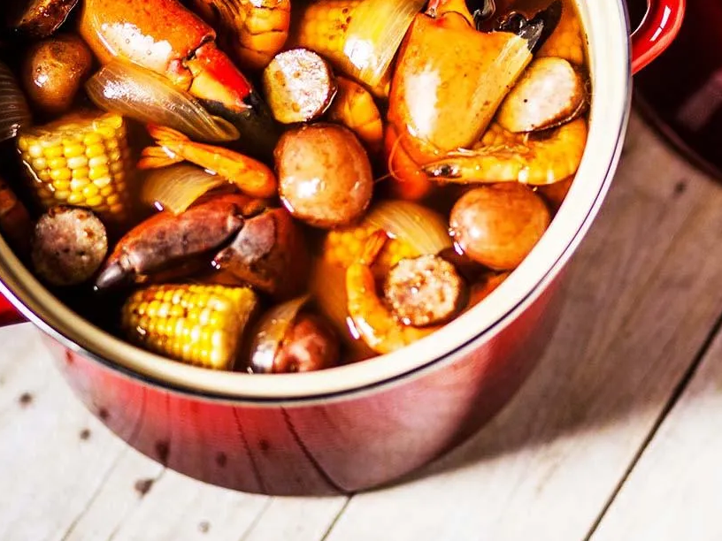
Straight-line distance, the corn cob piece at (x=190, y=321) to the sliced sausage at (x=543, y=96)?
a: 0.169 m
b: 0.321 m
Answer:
a
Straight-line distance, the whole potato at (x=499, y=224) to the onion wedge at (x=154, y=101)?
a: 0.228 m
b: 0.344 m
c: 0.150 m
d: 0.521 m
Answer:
c
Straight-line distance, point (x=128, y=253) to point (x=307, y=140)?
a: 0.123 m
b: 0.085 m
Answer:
b
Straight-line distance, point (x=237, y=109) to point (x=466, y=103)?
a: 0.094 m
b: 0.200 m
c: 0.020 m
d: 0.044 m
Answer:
a
